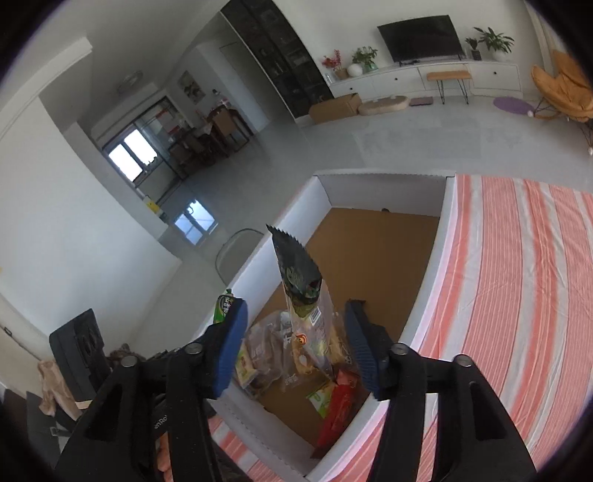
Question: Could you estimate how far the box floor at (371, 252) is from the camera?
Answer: It's roughly 0.376 meters from the lens.

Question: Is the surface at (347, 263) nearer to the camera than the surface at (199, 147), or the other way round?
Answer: The surface at (347, 263) is closer.

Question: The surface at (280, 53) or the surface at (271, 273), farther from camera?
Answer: The surface at (280, 53), by depth.

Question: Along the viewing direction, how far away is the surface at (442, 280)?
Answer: Roughly 0.275 meters from the viewpoint.

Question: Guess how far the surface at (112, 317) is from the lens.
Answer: Somewhere near 1.455 meters.

